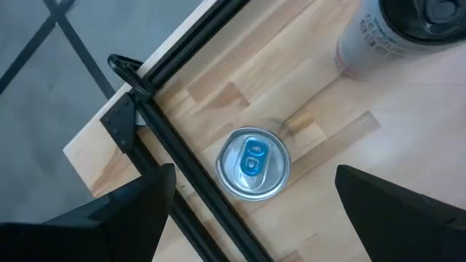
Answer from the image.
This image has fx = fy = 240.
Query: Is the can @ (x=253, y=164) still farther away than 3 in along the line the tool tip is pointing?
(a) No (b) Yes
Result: a
